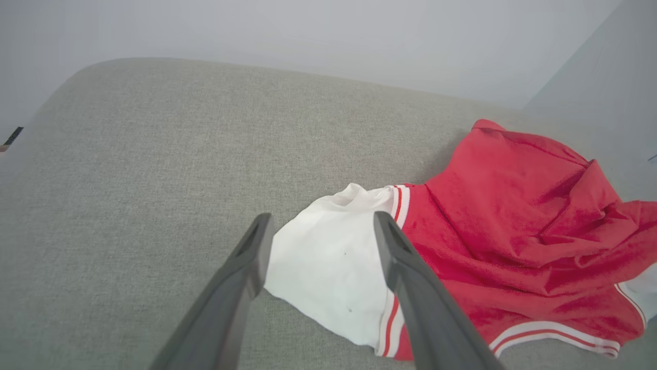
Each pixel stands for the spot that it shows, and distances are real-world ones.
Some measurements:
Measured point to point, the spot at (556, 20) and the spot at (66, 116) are 862 millimetres apart.
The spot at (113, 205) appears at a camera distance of 217 millimetres.
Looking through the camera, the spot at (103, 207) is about 215 millimetres away.
